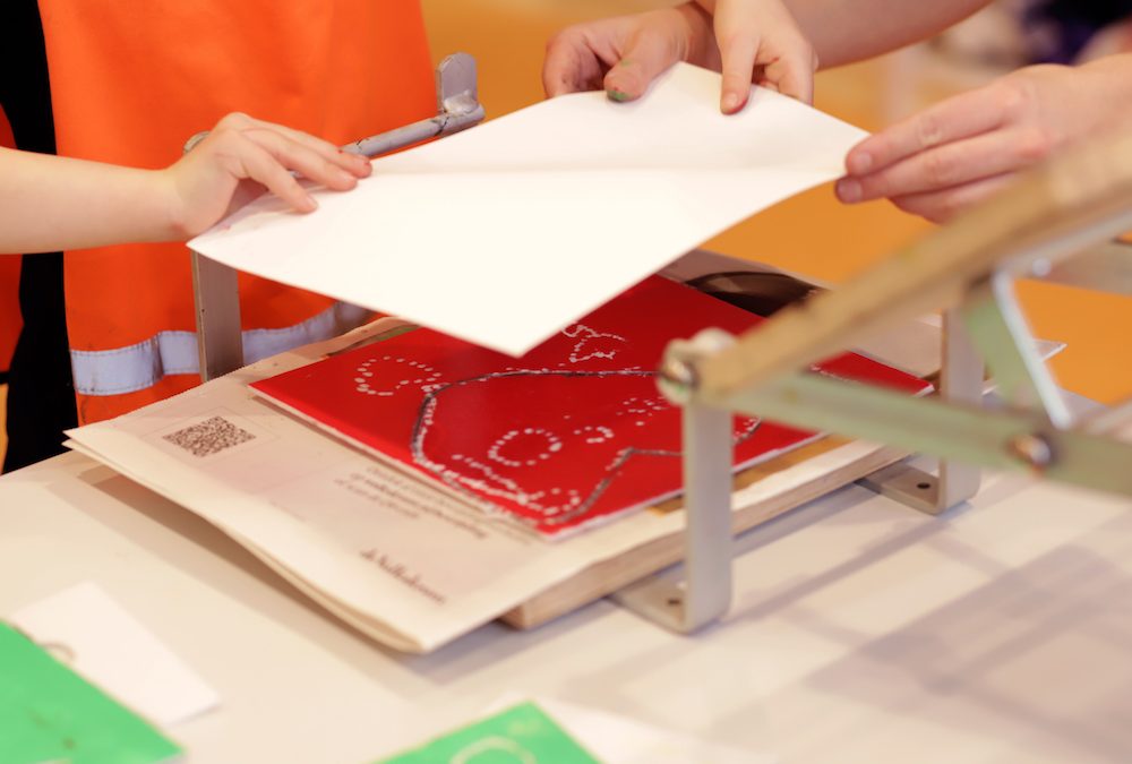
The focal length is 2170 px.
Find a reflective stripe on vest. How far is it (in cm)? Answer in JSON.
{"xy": [187, 357], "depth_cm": 131.6}
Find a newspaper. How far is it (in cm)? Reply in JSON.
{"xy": [387, 511], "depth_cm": 97.0}
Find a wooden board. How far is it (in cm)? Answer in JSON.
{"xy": [674, 542], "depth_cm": 94.8}
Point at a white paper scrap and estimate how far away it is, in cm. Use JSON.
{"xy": [542, 209], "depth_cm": 98.4}
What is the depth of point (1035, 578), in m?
0.952
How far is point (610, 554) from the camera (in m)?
0.925
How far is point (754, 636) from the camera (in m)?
0.920
